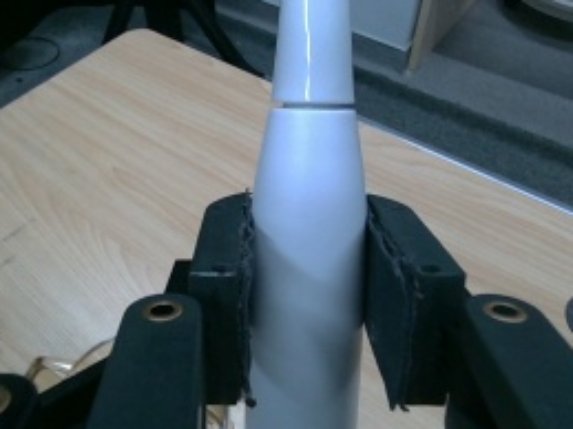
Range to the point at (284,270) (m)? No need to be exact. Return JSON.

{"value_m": 0.09}

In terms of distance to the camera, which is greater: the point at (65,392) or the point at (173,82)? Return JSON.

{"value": "point at (173,82)"}

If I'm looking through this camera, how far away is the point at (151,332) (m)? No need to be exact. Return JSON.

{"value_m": 0.06}

